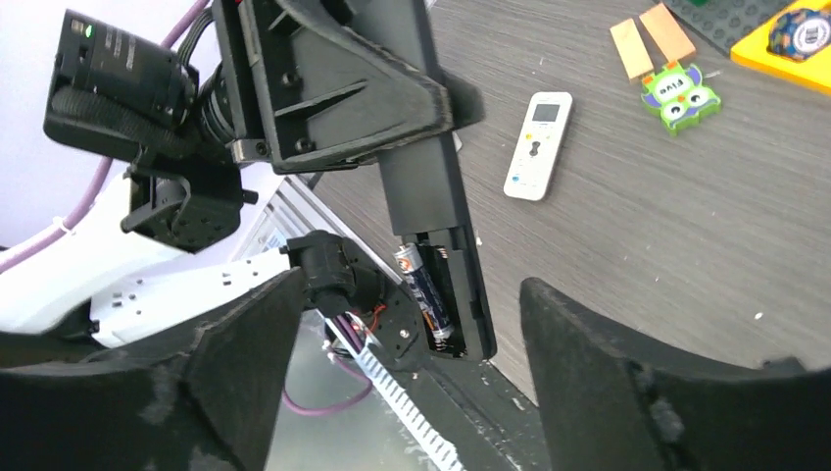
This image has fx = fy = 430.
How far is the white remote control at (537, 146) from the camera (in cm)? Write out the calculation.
Real size ≈ 13.1 cm
Edges: (522, 198), (555, 92)
Apparent size = √((555 − 522)² + (198 − 92)²) = 111 px
Distance = focal length × real size ÷ apparent size = 430 × 13.1 ÷ 111 = 50.7 cm
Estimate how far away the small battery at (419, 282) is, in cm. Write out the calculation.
Real size ≈ 4.3 cm
Edges: (402, 246), (446, 339)
Apparent size = √((446 − 402)² + (339 − 246)²) = 103 px
Distance = focal length × real size ÷ apparent size = 430 × 4.3 ÷ 103 = 18.0 cm
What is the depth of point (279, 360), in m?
0.128
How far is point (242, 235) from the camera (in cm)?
79.4
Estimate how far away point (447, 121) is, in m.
0.149
